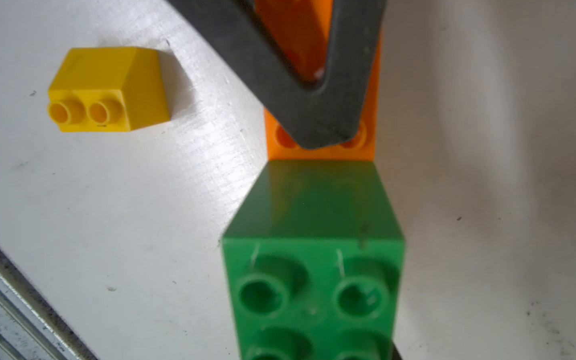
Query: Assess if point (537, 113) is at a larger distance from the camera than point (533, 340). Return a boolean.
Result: false
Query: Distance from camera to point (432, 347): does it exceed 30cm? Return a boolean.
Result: false
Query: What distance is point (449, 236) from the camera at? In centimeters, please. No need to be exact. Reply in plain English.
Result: In camera coordinates, point (449, 236) has a depth of 15cm.
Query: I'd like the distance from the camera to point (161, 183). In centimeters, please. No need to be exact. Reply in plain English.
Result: The distance from the camera to point (161, 183) is 16cm.
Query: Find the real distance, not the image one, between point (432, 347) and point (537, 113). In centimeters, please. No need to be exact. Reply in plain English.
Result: Point (537, 113) lies at a distance from point (432, 347) of about 15cm.
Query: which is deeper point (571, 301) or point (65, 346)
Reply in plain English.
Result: Between point (571, 301) and point (65, 346), the more distant from the lens is point (65, 346).
